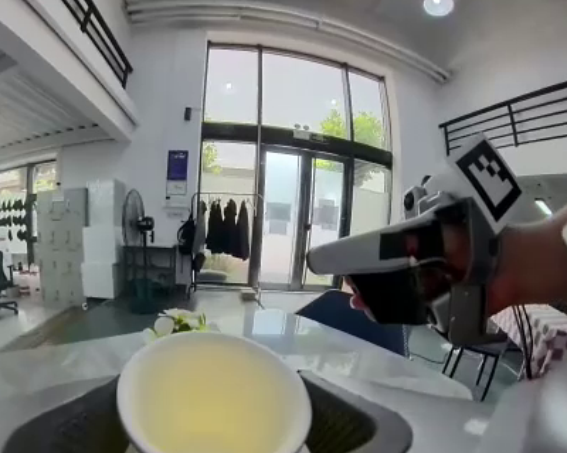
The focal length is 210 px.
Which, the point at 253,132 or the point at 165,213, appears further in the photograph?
the point at 253,132

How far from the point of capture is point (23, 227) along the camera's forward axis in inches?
84.87

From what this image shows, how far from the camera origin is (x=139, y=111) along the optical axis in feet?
9.039

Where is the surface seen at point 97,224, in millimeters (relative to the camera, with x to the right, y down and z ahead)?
(-2505, -148, 2229)

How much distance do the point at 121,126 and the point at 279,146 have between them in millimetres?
2466

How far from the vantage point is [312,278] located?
12.823 ft

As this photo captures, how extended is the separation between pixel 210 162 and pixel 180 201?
2.818ft

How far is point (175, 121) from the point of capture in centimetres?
293.6

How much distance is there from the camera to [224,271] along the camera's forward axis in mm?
3457

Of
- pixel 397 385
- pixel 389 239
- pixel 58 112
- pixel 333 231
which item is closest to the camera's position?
pixel 389 239

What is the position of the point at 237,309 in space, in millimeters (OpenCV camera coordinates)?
(-558, 1059, 2552)

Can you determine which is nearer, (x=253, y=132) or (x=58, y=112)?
(x=58, y=112)

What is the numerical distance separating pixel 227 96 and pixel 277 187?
177.7cm

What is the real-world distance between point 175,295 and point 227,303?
0.808 meters

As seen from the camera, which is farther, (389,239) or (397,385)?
(397,385)

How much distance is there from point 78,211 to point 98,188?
43.0cm

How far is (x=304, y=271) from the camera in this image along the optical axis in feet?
12.634

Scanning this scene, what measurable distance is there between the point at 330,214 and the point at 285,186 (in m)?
0.963

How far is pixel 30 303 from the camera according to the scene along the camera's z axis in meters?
1.615

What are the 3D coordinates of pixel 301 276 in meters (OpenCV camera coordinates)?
(0.336, 0.883, 3.833)

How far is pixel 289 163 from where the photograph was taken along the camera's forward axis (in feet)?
12.457

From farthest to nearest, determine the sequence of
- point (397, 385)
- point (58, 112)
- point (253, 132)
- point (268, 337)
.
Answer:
point (253, 132) → point (58, 112) → point (268, 337) → point (397, 385)

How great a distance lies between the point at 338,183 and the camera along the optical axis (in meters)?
4.073
